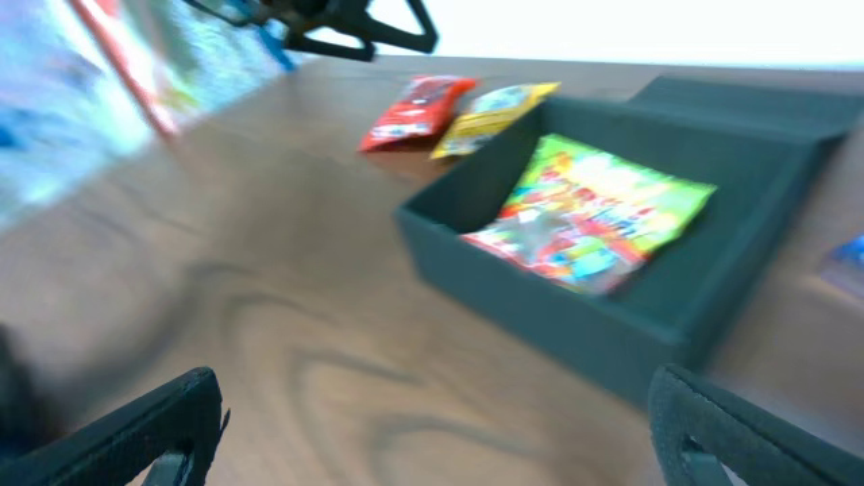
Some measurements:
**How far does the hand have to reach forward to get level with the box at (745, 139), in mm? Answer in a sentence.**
Along the tool axis, the box at (745, 139) sits beyond the tool tip by 215 millimeters.

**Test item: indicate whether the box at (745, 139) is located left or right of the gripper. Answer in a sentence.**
With the gripper as reference, the box at (745, 139) sits to the right.

